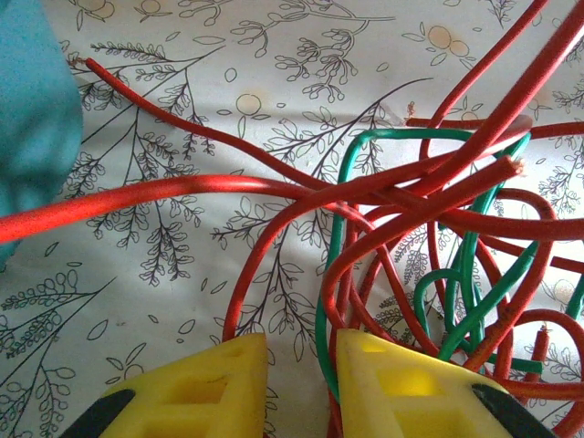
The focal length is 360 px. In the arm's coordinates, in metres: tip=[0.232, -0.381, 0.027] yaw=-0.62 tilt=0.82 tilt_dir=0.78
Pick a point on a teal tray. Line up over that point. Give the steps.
Teal tray: pixel (31, 119)
Going straight down, the gripper lands at: (294, 349)
Offset right in the picture: about -0.065 m
Offset up in the picture: about 0.047 m
Picture right, in the arm's axes = (cos(yaw), sin(yaw)) = (cos(-0.62), sin(-0.62)) = (0.814, -0.581)
Picture up, in the arm's axes = (-sin(yaw), cos(yaw)) = (0.581, 0.814)
Move = offset right * picture right + offset up * picture up = -0.065 * (0.814, -0.581) + 0.047 * (0.581, 0.814) = (-0.026, 0.076) m
Target = tip + move = (0.232, -0.381) + (-0.026, 0.076) = (0.206, -0.305) m
Length of the move = sqrt((-0.026)^2 + 0.076^2) = 0.080 m
Already lined up (within 0.02 m)? 0.080 >= 0.02, so no
